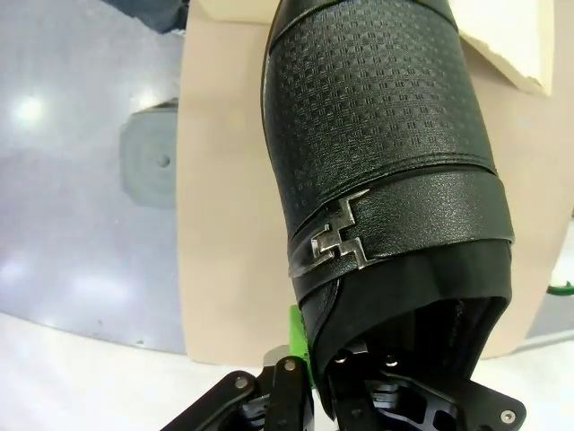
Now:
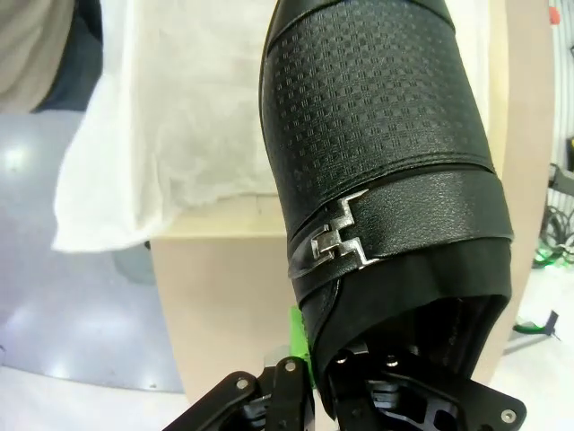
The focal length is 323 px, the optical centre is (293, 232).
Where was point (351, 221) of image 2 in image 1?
moved
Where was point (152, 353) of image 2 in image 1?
[147, 305]
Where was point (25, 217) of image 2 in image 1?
[36, 146]
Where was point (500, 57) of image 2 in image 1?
out of view
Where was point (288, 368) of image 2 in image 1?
on the gripper
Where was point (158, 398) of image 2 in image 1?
[147, 357]
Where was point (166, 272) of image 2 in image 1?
[199, 107]
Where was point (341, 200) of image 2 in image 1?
moved
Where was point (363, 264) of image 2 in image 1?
moved
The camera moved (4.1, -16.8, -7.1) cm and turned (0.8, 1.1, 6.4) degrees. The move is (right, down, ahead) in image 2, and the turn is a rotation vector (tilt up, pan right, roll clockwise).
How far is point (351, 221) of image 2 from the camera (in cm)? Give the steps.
In image 1: it moved, so can't triangulate
Depth by eye: about 9.2 cm
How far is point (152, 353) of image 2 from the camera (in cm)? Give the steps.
In image 1: (147, 305)
Lens distortion: too large to triangulate
Depth by eye: about 144.8 cm
